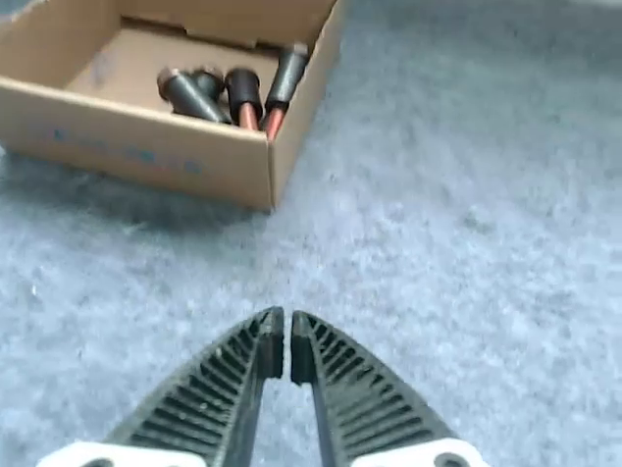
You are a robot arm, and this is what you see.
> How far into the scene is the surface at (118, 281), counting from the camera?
19.7 cm.
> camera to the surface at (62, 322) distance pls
18.6 cm.
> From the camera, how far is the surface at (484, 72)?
29.6 cm.
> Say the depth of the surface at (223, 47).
29.5 cm.
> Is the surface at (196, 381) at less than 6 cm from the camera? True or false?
False.
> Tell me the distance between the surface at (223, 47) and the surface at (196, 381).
25.6 cm.
